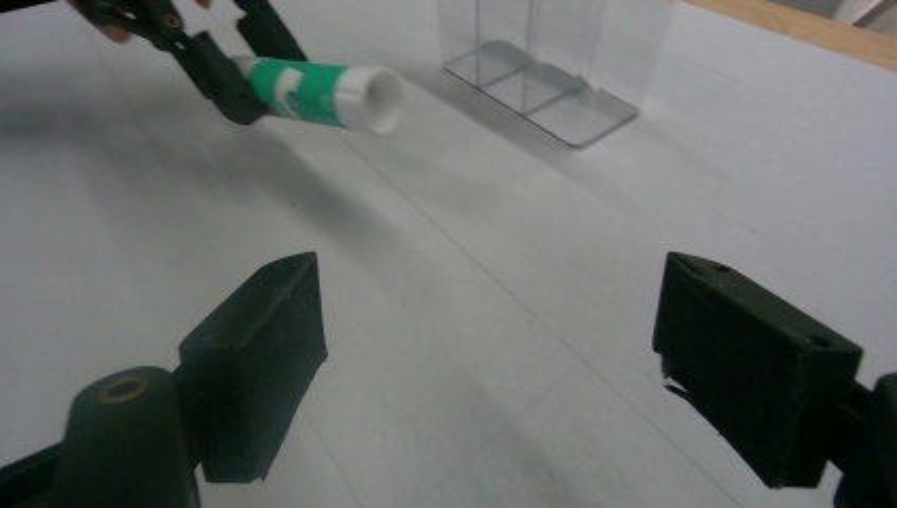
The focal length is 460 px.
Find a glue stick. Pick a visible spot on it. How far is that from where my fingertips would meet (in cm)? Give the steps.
Where the fingertips would meet: pixel (484, 280), depth ≈ 11.2 cm
Glue stick: pixel (337, 96), depth ≈ 17.5 cm
Forward = object depth − fingertip depth = 17.5 − 11.2 = 6.3 cm
Right of the fingertips ≈ -5.1 cm
Down from the fingertips ≈ -6.6 cm
Straight-line distance = √(forward² + right² + down²) = √(6.3² + (-5.1)² + (-6.6)²) = 10.5 cm
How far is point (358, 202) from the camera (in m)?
0.24
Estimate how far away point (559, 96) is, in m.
0.24
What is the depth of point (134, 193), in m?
0.25
